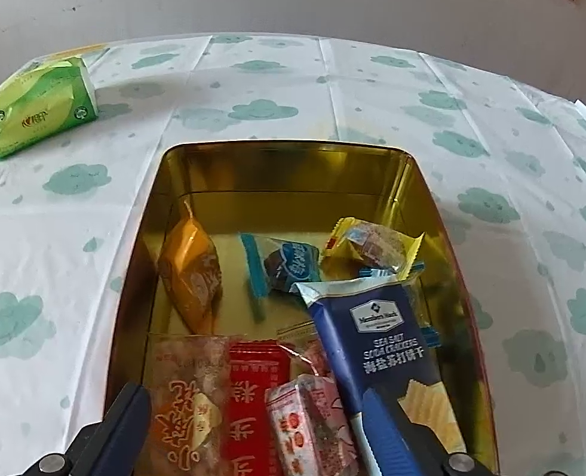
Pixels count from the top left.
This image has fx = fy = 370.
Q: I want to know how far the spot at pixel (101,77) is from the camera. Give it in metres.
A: 0.435 m
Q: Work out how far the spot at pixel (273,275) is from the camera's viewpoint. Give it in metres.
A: 0.212 m
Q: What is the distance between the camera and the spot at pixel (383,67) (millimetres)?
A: 472 mm
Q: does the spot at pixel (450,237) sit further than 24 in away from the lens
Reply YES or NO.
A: NO
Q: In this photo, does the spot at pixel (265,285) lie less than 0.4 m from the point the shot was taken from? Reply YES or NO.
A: YES
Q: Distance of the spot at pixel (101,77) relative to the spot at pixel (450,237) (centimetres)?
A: 47.8 cm
